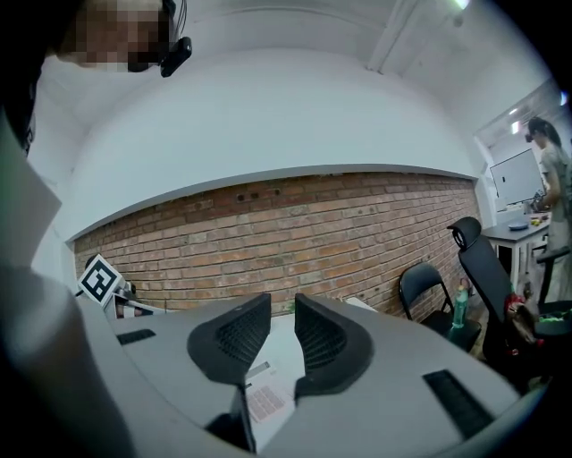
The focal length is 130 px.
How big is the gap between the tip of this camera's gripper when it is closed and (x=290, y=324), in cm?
55.9

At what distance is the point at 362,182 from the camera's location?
754 mm

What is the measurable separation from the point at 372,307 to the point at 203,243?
102.9cm

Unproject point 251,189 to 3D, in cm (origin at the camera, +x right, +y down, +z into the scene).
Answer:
(-18.6, -20.7, 70.1)

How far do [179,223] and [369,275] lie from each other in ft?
3.702

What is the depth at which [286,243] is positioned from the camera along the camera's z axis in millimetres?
675

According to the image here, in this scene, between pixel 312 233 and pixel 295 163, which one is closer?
pixel 295 163

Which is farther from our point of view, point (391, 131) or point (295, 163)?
point (391, 131)

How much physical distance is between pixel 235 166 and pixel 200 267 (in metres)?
0.536

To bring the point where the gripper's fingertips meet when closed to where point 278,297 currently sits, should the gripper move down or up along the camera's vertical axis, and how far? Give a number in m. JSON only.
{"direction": "down", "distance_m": 0.299}

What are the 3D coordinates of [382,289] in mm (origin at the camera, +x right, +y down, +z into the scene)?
(581, 375, 674)

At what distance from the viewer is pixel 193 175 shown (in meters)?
0.543

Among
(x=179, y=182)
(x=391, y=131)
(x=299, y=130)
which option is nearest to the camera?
(x=179, y=182)

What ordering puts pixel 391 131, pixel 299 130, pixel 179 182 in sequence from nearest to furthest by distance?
pixel 179 182
pixel 299 130
pixel 391 131

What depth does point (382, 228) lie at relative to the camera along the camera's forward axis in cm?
72.4

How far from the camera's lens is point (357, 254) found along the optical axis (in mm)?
691

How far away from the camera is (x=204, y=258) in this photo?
0.635 meters

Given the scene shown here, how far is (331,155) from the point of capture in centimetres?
60.0

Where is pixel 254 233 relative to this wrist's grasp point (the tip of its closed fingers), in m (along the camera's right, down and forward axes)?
(-0.154, -0.021, 0.564)

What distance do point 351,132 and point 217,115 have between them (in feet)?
2.534

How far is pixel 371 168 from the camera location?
0.679 meters

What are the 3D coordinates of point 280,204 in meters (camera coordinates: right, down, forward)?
(-0.031, -0.122, 0.700)

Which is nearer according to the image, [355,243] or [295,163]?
[295,163]

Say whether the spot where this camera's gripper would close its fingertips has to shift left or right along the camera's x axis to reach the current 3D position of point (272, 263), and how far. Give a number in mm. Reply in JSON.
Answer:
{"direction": "left", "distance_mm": 62}

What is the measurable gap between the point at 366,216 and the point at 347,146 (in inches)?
16.29

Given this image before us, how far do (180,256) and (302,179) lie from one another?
809mm

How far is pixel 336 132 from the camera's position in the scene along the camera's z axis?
62.3 centimetres
